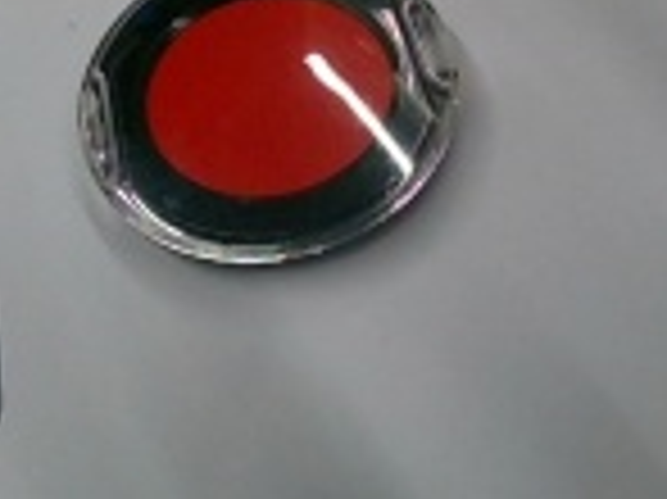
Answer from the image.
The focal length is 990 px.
The 3D distance between pixel (619, 179) and pixel (642, 142) comes to 0.3 inches.
Measured from the camera, the disc located at (269, 97) is 6.2 inches away.
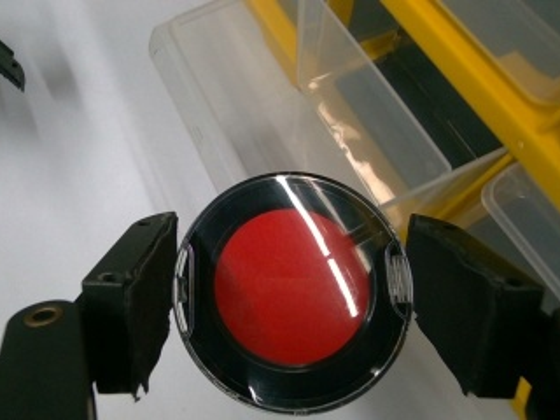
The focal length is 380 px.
The 3D distance between pixel (417, 256) and pixel (109, 18) comes to 12.3 inches.
Measured from the camera, pixel (32, 177) is 9.7 inches away.
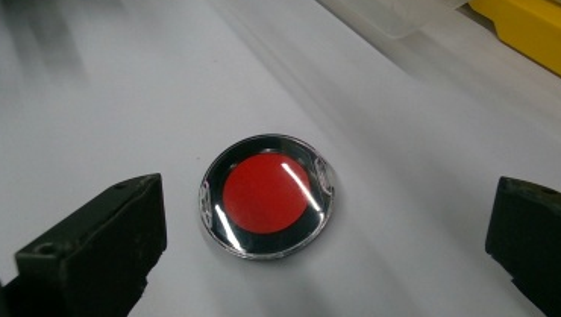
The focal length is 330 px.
The 3D distance between the yellow organiser located at (555, 23) and the round case located at (266, 197) comes to 6.8 inches.
Measured from the camera, the yellow organiser located at (555, 23) is 6.4 inches away.
